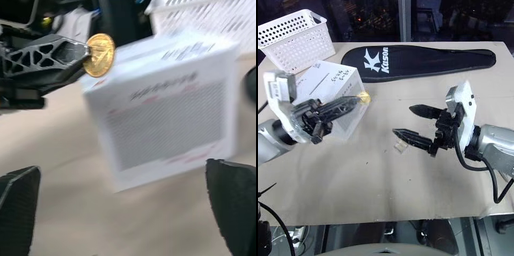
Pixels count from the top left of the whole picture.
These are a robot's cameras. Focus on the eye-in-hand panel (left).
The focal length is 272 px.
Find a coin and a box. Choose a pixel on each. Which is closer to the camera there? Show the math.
Coin: pixel (100, 55), depth ≈ 16.0 cm
Box: pixel (165, 110), depth ≈ 31.2 cm
Comparison: 16.0 < 31.2
Closer: coin
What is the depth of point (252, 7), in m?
0.504
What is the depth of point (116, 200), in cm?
34.9
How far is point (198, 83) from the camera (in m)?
0.298
